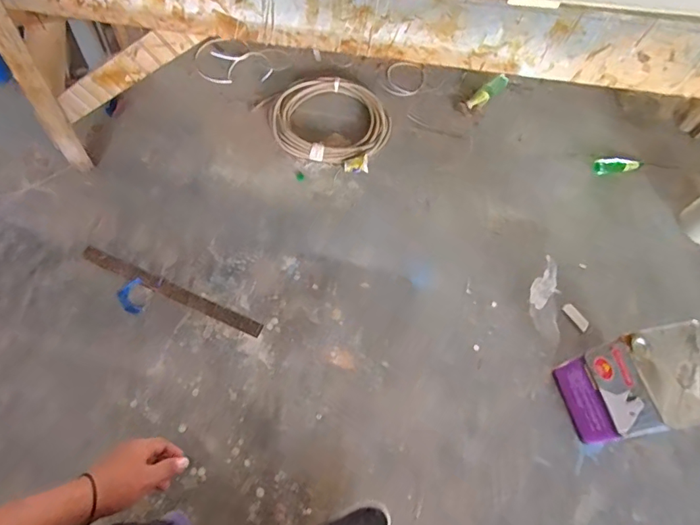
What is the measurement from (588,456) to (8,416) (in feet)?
5.366

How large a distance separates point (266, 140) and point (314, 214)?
0.362m

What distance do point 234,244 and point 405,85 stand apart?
98.5cm

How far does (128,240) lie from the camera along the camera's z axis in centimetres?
147.9

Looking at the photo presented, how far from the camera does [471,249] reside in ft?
5.385

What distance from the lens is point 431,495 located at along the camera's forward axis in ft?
4.178

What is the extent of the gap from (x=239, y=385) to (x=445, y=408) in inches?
24.03

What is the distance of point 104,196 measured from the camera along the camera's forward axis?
1538 mm

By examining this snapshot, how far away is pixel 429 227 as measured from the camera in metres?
1.684

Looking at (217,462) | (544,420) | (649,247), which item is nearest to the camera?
(217,462)

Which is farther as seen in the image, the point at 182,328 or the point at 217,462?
the point at 182,328

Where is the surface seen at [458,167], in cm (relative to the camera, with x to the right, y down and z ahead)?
(40.7, -36.0, 177.0)

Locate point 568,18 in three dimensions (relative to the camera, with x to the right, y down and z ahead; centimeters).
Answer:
(46.4, -52.2, 101.6)

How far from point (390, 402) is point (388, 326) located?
0.757ft

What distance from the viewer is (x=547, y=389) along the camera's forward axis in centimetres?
141.4

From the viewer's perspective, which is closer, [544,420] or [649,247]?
[544,420]

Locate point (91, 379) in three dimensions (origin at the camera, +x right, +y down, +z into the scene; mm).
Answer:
(-758, 344, 1301)

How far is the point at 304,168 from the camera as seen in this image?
1675 mm

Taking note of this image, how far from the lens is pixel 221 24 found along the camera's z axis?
3.459 feet

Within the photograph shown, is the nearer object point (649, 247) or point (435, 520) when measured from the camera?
point (435, 520)

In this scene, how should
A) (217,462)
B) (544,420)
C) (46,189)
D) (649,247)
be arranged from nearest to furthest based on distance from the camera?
(217,462), (544,420), (46,189), (649,247)

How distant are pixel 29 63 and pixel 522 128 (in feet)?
5.510

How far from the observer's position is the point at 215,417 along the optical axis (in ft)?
4.232
